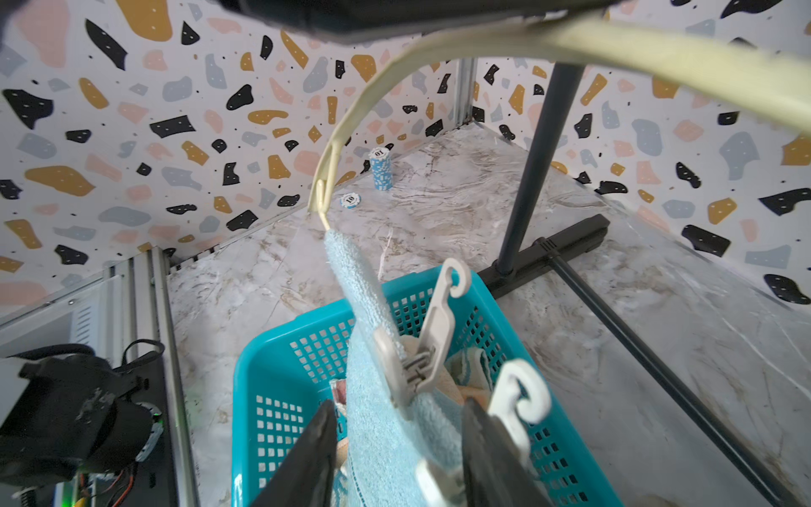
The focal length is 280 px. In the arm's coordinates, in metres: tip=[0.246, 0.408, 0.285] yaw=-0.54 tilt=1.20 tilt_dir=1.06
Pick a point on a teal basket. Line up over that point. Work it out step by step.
Teal basket: at (291, 360)
Going straight down, the gripper lands at: (419, 489)
Error right in the picture ~ -0.134 m
Error up in the picture ~ 0.097 m
Picture right, in the arm's axes = (cos(yaw), sin(yaw)) = (cos(-0.54), sin(-0.54)) = (0.858, -0.514)
Picture up, in the arm's axes = (-sin(yaw), cos(yaw)) = (0.514, 0.858)
Move = error right * picture right + error up * picture up = -0.134 * (0.858, -0.514) + 0.097 * (0.514, 0.858) = (-0.065, 0.152) m
New position = tip + move = (0.246, 0.408) + (-0.065, 0.152) = (0.181, 0.560) m
Distance to move = sqrt((-0.065)**2 + 0.152**2) = 0.165 m
Lined up before moving (within 0.02 m)? 0.165 >= 0.02, so no
